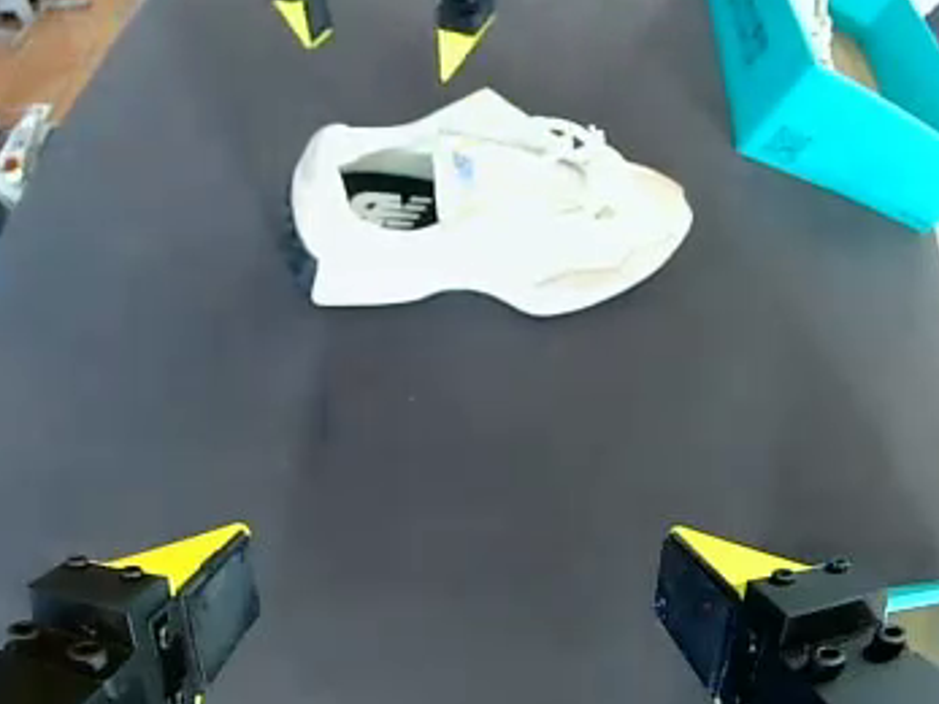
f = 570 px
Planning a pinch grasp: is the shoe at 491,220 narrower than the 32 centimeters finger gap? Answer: Yes.
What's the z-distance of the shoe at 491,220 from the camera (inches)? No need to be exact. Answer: Close to 12 inches.
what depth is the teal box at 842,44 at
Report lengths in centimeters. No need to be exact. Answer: It's about 62 centimeters away.
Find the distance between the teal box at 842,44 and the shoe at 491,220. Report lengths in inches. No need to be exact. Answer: Approximately 28 inches.
